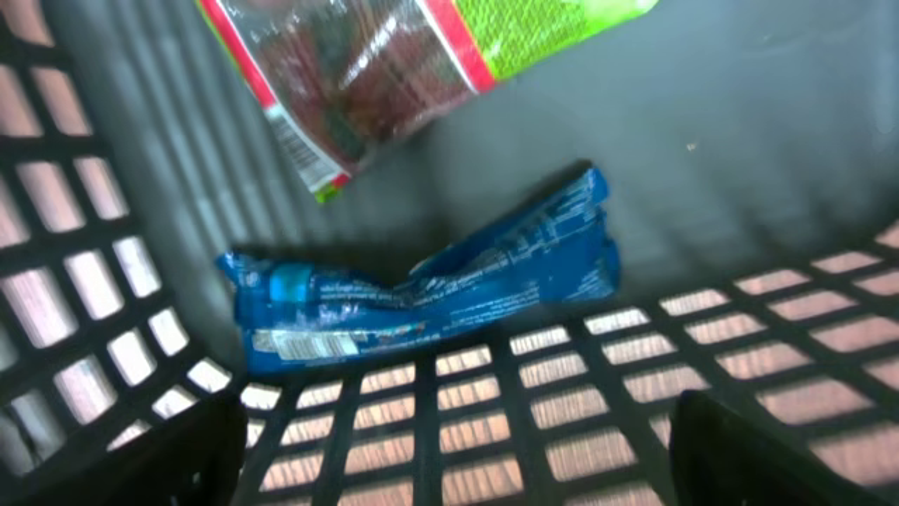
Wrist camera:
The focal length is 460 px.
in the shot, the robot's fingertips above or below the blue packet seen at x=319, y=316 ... below
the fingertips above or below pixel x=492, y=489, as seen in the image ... above
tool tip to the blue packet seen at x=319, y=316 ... 4 inches
